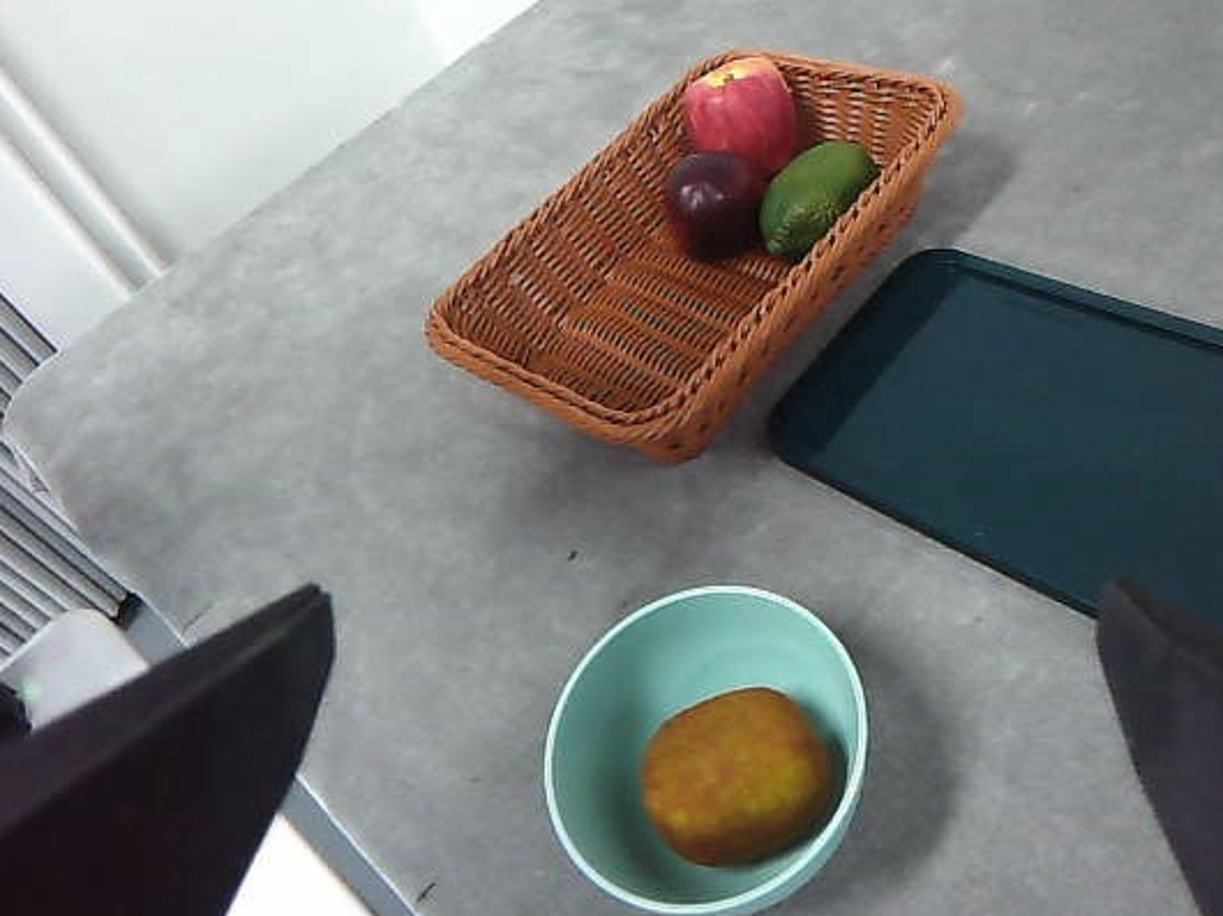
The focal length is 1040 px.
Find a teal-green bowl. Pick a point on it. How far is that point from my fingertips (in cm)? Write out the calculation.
Where the fingertips would meet: pixel (723, 615), depth ≈ 12.3 cm
Teal-green bowl: pixel (700, 644), depth ≈ 42.7 cm
Ahead = object depth − fingertip depth = 42.7 − 12.3 = 30.4 cm
Right of the fingertips ≈ -0.7 cm
Down from the fingertips ≈ 8.5 cm
Distance = √(ahead² + right² + down²) = √(30.4² + (-0.7)² + 8.5²) = 31.6 cm
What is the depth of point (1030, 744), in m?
0.40
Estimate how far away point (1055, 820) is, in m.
0.38
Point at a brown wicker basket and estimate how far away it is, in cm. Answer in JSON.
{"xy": [638, 340], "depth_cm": 59.8}
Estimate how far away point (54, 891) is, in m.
0.08
